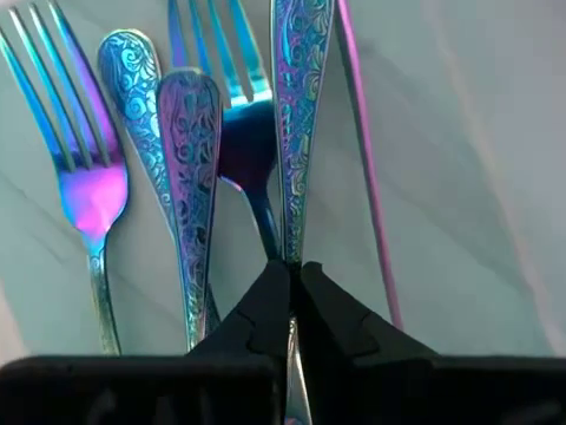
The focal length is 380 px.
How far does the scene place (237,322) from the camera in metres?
0.068

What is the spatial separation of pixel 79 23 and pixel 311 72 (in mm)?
81

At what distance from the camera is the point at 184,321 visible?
122 millimetres

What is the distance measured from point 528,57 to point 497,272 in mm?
63

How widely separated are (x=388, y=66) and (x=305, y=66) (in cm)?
2.7

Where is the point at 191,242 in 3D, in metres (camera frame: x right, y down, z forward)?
(-0.027, 0.009, 0.109)

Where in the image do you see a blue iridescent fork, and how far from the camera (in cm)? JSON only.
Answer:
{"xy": [300, 106], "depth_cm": 10.6}

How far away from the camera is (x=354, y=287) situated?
0.116 m

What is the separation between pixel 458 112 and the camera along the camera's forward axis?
0.115 meters

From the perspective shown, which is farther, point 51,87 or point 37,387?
point 51,87

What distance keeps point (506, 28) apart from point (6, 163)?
0.540ft

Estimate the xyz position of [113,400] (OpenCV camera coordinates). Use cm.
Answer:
(-1.5, 1.7, 3.3)

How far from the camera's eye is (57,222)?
123 mm

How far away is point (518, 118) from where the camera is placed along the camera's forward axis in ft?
0.380

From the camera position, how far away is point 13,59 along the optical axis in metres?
0.122

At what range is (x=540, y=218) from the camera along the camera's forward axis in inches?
4.55

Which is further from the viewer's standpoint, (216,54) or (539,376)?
(216,54)
